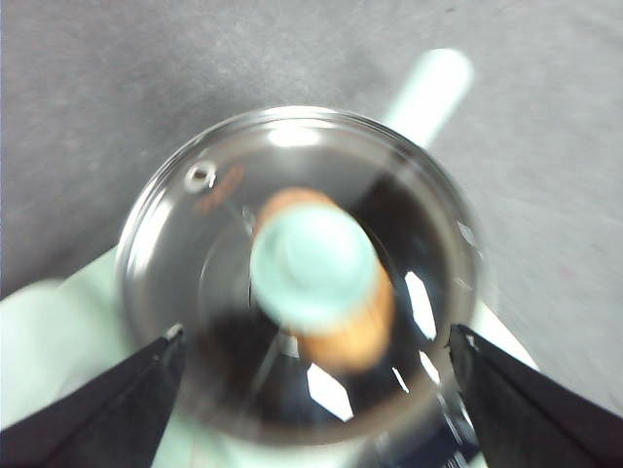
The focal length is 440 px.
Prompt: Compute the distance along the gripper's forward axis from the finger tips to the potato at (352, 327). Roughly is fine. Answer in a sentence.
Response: The approach-axis offset between the TCP and the potato at (352, 327) is 3 inches.

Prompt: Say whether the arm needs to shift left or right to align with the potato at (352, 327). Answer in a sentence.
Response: To center on the potato at (352, 327), the arm must translate right.

